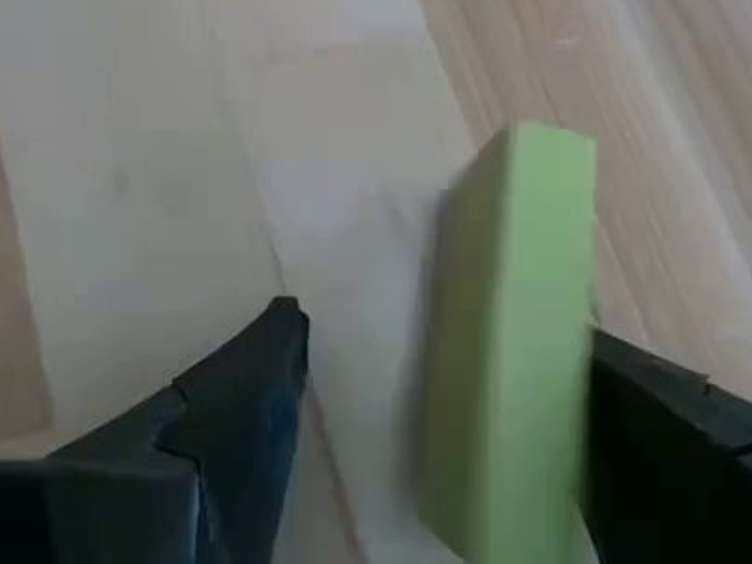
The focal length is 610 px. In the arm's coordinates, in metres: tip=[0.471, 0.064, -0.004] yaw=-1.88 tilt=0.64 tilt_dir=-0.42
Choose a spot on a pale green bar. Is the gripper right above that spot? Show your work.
Pale green bar: pixel (509, 340)
Going straight down, the gripper lands at: (425, 336)
Error right in the image ≈ 0.007 m
Error up in the image ≈ -0.004 m
Image right, in the arm's axes = (cos(yaw), sin(yaw)) = (cos(-1.88), sin(-1.88)) = (-0.304, -0.953)
Image up, in the arm's axes = (-sin(yaw), cos(yaw)) = (0.953, -0.304)
Move = error right × image right + error up × image up = 0.007 × (-0.304, -0.953) + (-0.004) × (0.953, -0.304) = (-0.006, -0.005) m
New position = tip + move = (0.471, 0.064) + (-0.006, -0.005) = (0.465, 0.059) m
Distance to move = √((-0.006)² + (-0.005)²) = 0.008 m
Lined up (within 0.02 m)? 0.008 < 0.02, so yes
